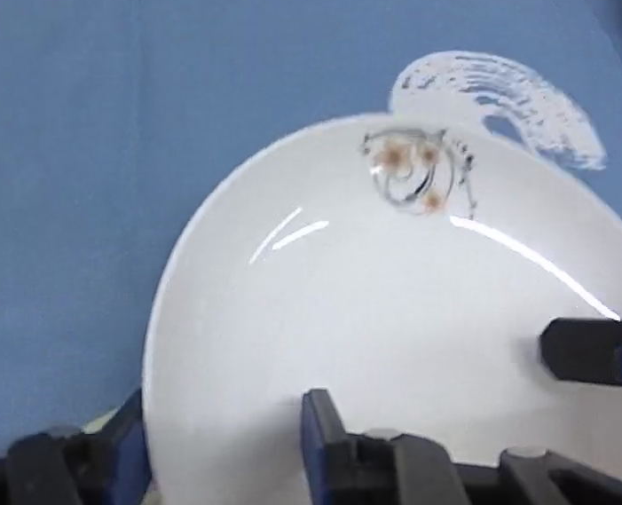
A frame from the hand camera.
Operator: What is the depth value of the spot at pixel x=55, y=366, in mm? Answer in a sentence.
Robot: The camera sees the spot at pixel x=55, y=366 at a depth of 201mm.
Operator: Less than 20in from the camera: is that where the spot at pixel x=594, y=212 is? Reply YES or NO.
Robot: YES
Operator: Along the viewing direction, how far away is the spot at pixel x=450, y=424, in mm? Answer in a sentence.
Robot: The distance between the lens and the spot at pixel x=450, y=424 is 178mm.
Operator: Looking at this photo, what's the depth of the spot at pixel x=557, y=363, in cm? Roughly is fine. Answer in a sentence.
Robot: The spot at pixel x=557, y=363 appears at a camera distance of 18cm.
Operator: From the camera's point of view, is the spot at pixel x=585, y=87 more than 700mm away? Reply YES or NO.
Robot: NO
